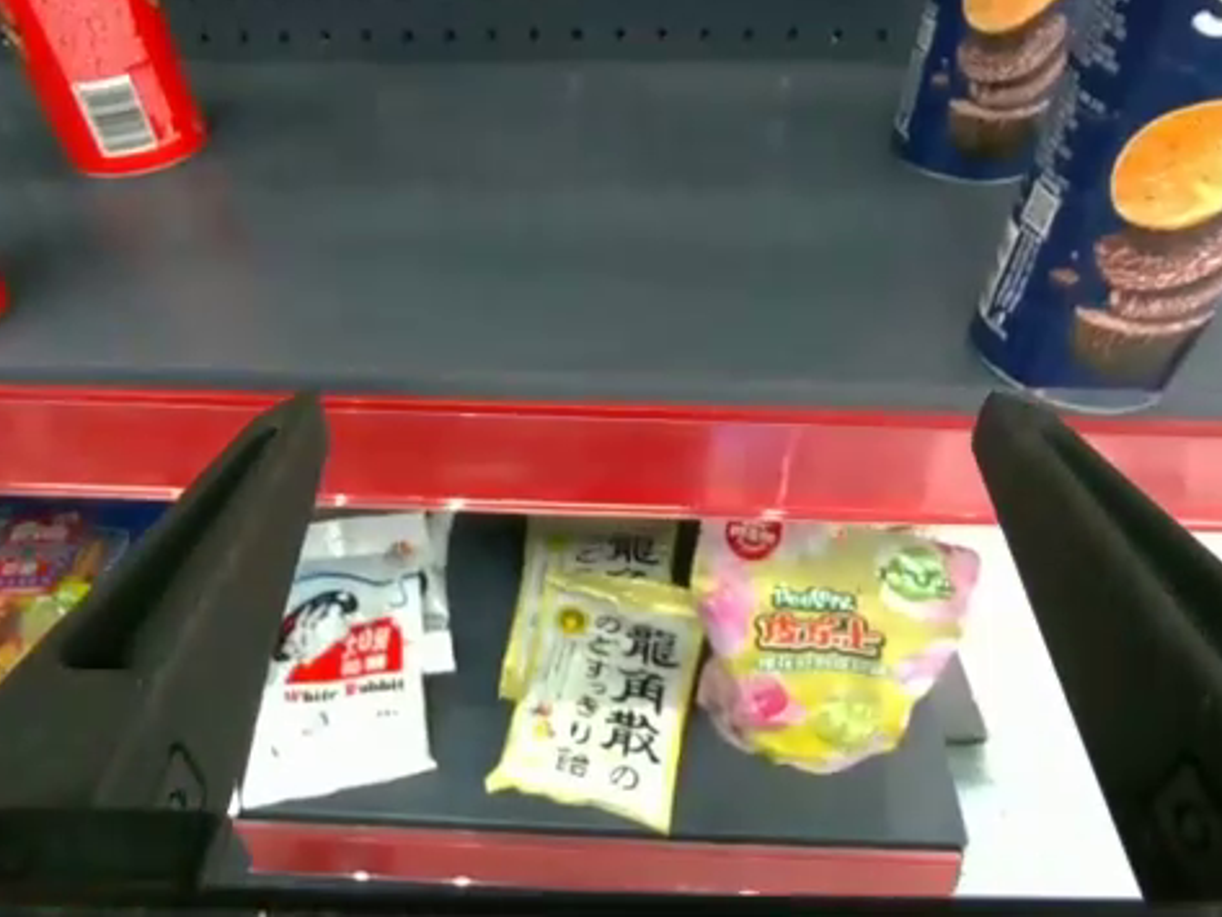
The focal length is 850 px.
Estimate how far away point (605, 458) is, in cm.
28.2
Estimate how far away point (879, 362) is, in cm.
28.6
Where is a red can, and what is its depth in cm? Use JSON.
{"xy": [86, 34], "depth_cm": 36.6}
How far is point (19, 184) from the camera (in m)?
0.416
